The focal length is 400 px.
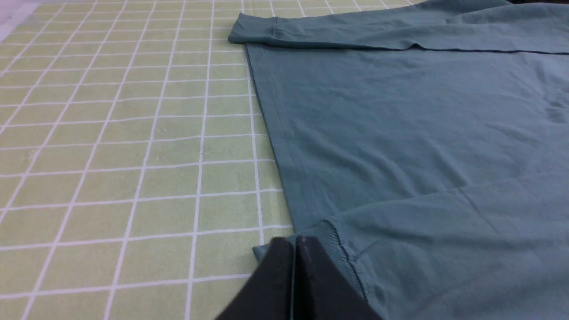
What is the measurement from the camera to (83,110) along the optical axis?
414 mm

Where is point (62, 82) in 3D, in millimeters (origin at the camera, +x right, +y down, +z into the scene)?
(-253, -94, 458)

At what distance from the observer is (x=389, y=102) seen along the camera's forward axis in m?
0.435

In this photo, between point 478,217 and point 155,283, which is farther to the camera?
point 478,217

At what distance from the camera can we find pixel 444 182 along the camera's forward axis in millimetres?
336

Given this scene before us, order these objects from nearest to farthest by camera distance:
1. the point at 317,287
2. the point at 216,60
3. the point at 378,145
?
the point at 317,287
the point at 378,145
the point at 216,60

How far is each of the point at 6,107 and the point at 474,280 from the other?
0.459 metres

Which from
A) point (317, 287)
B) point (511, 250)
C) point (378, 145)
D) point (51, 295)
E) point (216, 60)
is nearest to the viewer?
point (317, 287)

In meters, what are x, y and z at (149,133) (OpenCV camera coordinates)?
(-0.131, -0.031, 0.385)

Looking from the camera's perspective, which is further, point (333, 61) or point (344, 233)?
point (333, 61)

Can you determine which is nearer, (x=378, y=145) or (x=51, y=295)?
(x=51, y=295)

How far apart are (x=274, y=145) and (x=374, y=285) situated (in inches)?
6.43

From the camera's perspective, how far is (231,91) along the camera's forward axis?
1.477 feet

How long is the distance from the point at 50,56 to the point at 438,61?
492mm

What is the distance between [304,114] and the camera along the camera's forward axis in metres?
0.413

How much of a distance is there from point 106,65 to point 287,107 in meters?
0.240

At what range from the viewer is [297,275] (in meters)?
0.104

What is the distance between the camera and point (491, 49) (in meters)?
0.538

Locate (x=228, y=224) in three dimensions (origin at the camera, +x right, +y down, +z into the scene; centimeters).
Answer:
(-4.3, 4.4, 29.7)

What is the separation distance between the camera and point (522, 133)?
0.393m

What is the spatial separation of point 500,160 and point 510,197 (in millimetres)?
49

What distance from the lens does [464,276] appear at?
10.43 inches

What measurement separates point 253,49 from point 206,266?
0.345 meters
